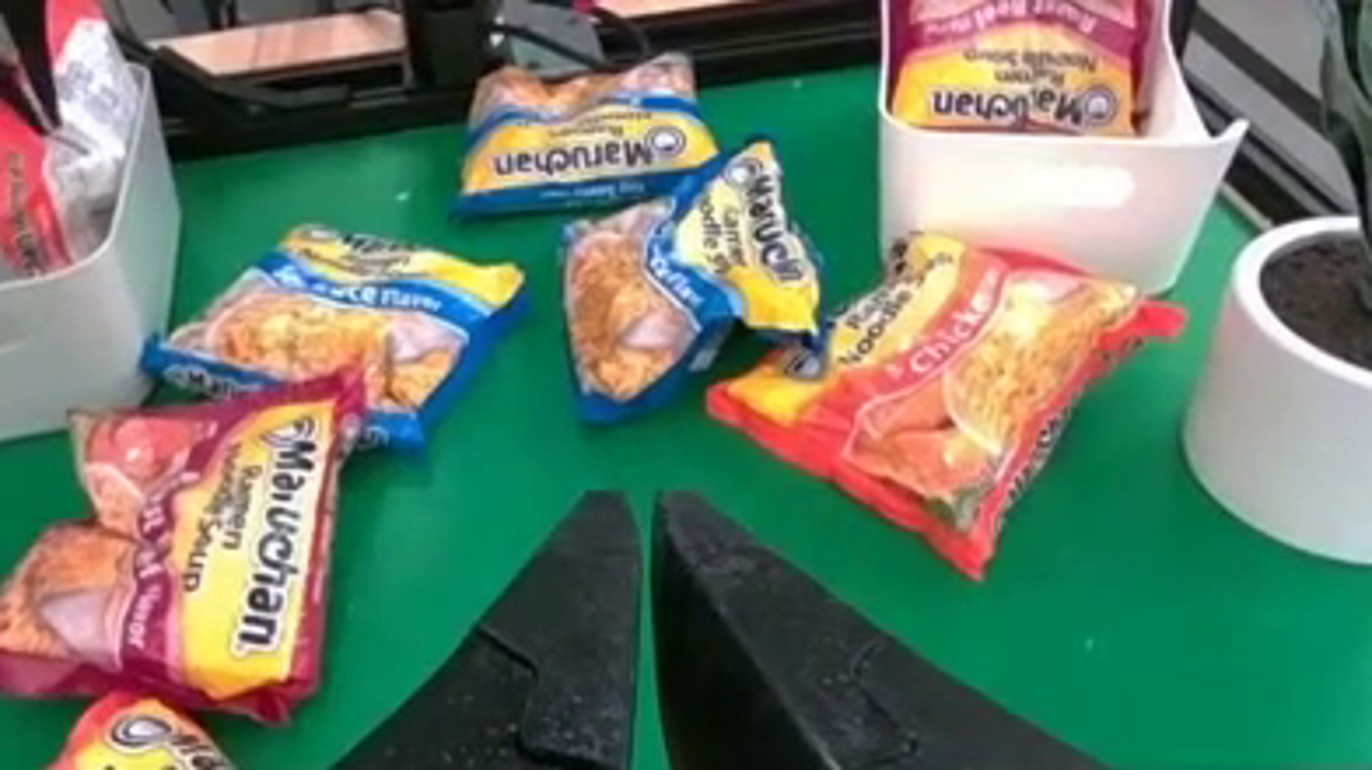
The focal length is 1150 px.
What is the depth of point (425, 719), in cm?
6.5
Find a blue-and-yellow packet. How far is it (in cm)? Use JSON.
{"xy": [694, 260], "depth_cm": 46.1}
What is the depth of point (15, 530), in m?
0.44
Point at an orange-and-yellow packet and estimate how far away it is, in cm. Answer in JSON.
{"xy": [134, 743], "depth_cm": 32.2}
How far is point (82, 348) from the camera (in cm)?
45.5
